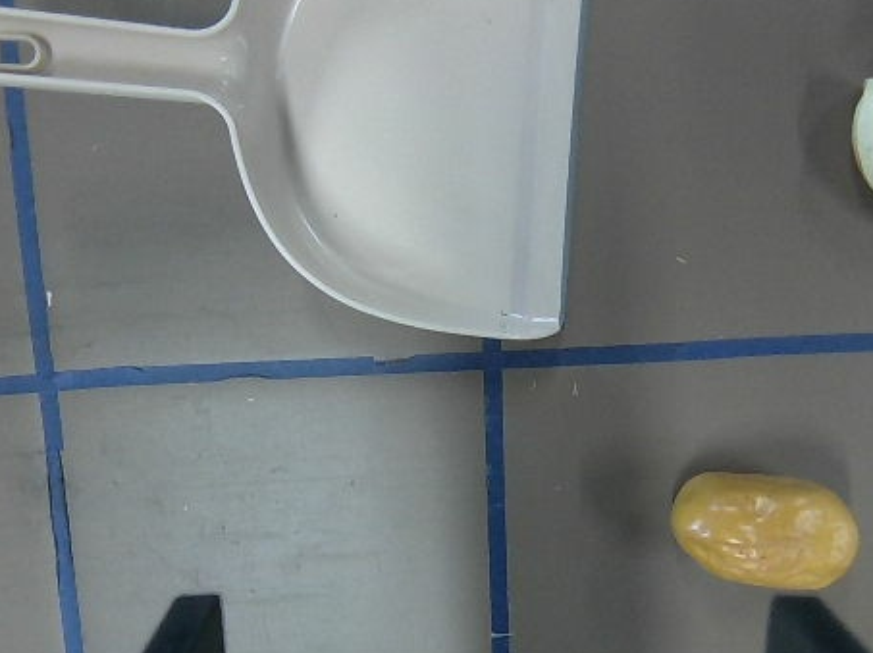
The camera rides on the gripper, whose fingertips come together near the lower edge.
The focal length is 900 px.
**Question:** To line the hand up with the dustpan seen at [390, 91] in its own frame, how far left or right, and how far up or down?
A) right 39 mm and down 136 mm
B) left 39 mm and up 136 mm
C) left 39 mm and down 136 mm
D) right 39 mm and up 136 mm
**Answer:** B)

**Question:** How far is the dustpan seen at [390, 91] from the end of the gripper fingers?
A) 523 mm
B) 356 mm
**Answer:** B)

